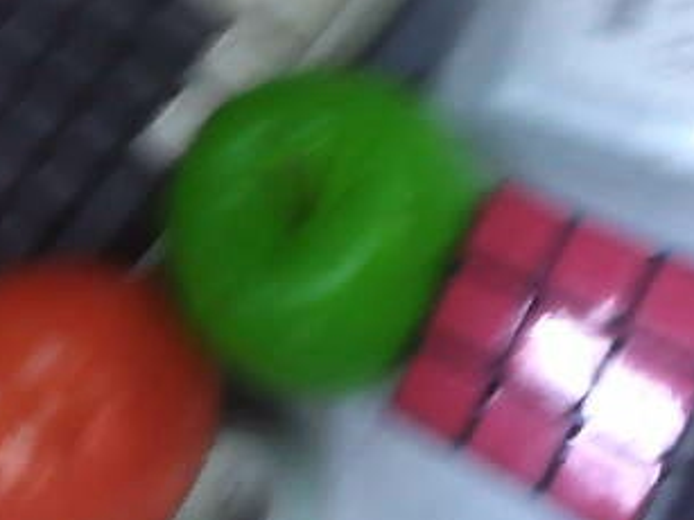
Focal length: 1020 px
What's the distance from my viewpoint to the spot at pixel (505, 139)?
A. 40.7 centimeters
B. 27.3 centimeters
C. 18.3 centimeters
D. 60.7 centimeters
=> B
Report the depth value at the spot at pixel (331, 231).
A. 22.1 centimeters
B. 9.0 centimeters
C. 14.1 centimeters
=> A
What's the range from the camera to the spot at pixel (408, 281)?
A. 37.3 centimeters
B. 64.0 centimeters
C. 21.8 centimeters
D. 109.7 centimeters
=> C
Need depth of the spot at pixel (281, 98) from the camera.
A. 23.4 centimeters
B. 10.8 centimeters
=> A
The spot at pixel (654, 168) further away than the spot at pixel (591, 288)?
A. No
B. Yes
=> B
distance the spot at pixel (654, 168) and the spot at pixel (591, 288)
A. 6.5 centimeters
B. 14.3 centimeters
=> A
